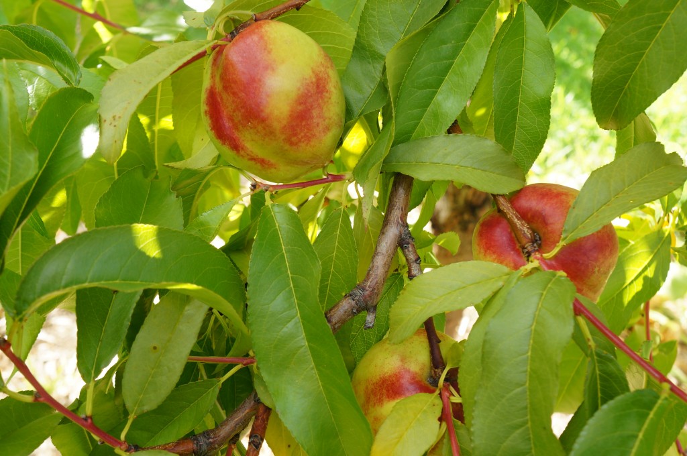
A grasp on the tree branch at (378,261) requires a jaw opening of about 9 millimetres.
To fit around the green unripe fruit at (274,102), the fingers should spread 62 millimetres.
The tree branch at (378,261) appears at a camera distance of 443 millimetres.
Along the camera's viewing axis, the narrow green leaf at (137,267) is 380 millimetres out.
